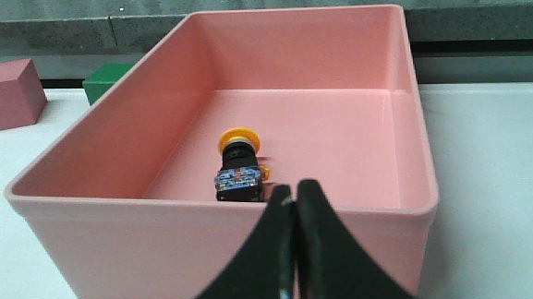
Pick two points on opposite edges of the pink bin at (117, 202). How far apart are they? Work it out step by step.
Actual span ~ 23.9 cm
Edge pixels: (22, 172), (428, 143)
Span in the image = sqrt((428 - 22)**2 + (172 - 143)**2) = 407 px
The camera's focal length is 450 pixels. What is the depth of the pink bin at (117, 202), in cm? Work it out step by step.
Depth = focal length * actual span / span in the image = 450 * 23.9 / 407 = 26.4 cm
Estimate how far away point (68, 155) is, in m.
0.308
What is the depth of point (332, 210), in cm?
9.6
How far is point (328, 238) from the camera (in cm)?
8.5
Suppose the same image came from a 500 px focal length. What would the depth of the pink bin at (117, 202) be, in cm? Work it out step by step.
Depth = focal length * actual span / span in the image = 500 * 23.9 / 407 = 29.4 cm
